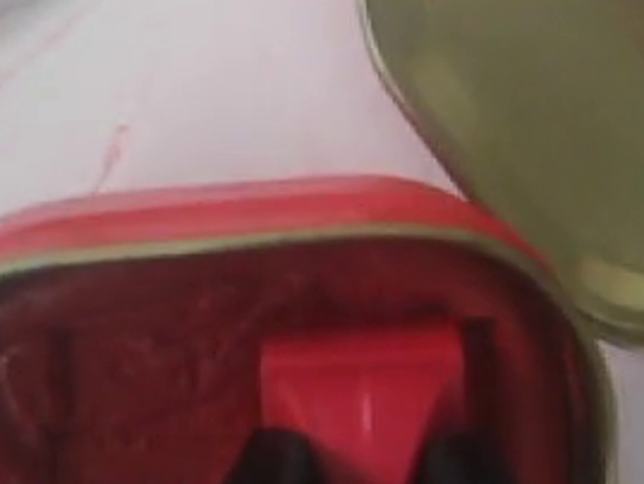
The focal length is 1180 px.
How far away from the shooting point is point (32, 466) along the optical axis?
0.15m

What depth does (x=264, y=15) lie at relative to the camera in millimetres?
163

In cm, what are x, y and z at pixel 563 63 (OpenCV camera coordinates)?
(3.4, -2.5, 16.7)

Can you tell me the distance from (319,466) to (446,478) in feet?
0.04

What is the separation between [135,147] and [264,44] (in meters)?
0.02

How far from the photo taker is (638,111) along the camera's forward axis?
0.555 ft

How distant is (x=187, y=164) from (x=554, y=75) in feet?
0.17

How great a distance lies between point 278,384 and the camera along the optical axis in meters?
0.11

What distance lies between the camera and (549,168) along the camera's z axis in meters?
0.17

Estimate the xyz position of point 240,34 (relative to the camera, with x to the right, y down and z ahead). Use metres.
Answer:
(-0.011, -0.028, 0.163)

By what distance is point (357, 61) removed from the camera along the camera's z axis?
16.5 cm

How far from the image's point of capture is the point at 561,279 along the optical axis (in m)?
0.17

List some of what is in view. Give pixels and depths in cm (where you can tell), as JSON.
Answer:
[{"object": "gold oval lid", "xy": [559, 123], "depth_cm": 16.8}, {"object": "ink tin", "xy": [173, 209]}, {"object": "red stamp", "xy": [362, 389], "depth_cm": 11.3}]

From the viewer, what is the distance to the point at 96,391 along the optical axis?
149mm
